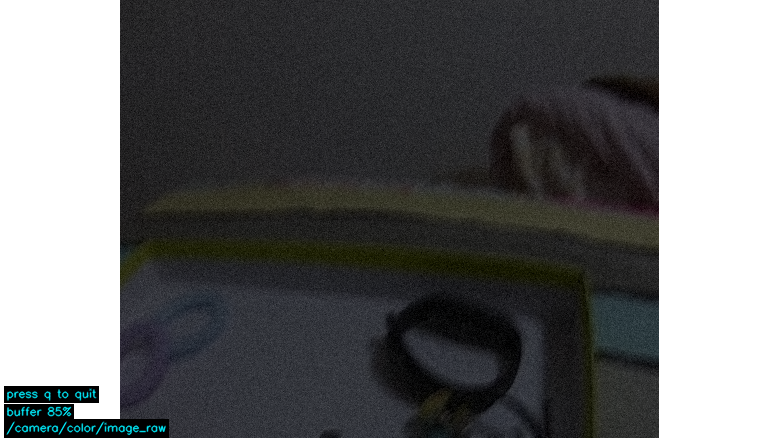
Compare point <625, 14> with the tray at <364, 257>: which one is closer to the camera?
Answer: The tray at <364, 257> is nearer.
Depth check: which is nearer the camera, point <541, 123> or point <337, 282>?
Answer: Point <337, 282> is closer to the camera.
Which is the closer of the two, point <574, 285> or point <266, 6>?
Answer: Point <574, 285> sits closer.
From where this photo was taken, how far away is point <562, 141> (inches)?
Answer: About 22.0 inches from the camera.
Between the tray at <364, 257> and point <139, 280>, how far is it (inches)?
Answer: Around 6.4 inches, point to point.
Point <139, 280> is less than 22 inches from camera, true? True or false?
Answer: true
